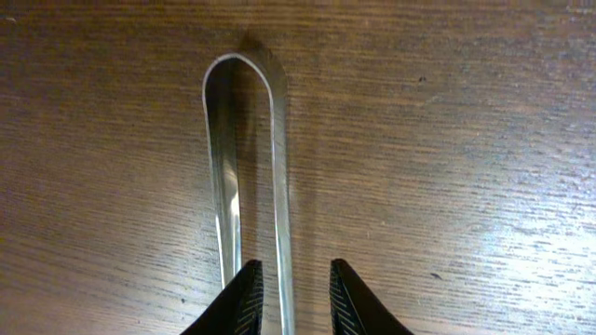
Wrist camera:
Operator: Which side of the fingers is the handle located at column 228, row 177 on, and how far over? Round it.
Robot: Left 3 cm
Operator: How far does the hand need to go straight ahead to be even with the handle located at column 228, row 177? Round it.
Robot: 3 cm
